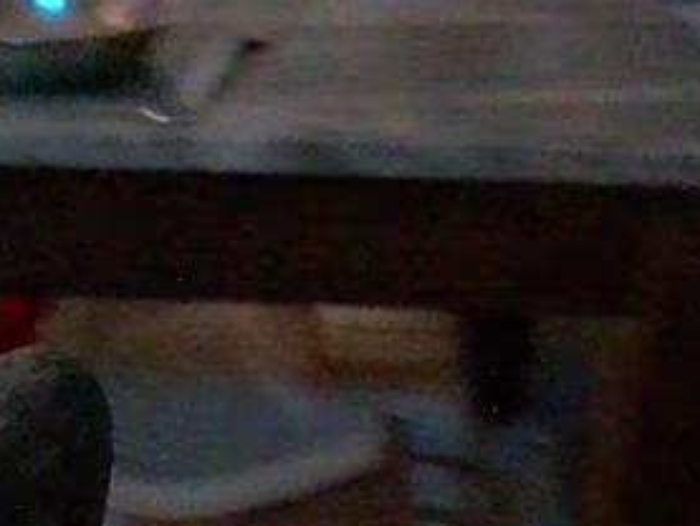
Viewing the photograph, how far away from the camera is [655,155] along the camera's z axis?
0.43 meters

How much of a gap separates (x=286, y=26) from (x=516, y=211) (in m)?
0.24

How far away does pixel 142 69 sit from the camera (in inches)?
20.77

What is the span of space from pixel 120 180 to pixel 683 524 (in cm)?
32.7

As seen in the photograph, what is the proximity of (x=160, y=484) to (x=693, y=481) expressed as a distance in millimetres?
478

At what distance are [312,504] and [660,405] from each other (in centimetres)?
46.3

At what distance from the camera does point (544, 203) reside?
440 mm

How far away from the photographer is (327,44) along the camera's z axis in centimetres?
58.6

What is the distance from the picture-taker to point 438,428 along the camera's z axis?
97.3cm

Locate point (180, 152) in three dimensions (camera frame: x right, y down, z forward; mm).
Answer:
(-72, -46, 441)

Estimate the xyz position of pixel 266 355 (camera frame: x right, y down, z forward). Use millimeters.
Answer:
(-83, 93, 1016)

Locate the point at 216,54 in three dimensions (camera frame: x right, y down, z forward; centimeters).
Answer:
(-7.1, -11.0, 55.5)

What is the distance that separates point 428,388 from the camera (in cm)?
99.5

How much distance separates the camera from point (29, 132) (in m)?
0.44

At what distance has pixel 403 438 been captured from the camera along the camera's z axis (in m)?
0.95

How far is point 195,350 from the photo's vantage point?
39.75 inches
